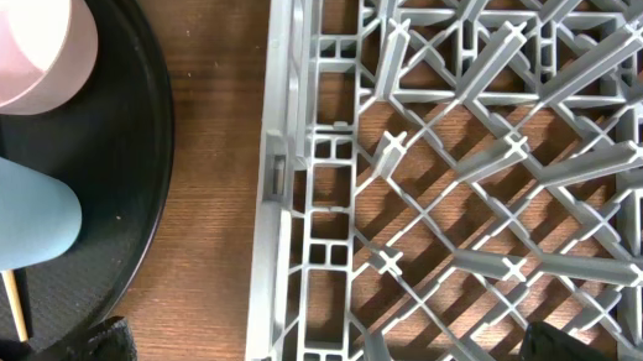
### the move, not forward, that aims the claw at the square grey plastic rack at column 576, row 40?
A. 0.164m left, 0.054m down
B. 0.164m right, 0.054m up
C. 0.164m right, 0.054m down
D. 0.164m left, 0.054m up
B. 0.164m right, 0.054m up

### Along the direction of approach, how far does the square grey plastic rack lie ahead of the tips?
A. 0.422m
B. 0.205m
B. 0.205m

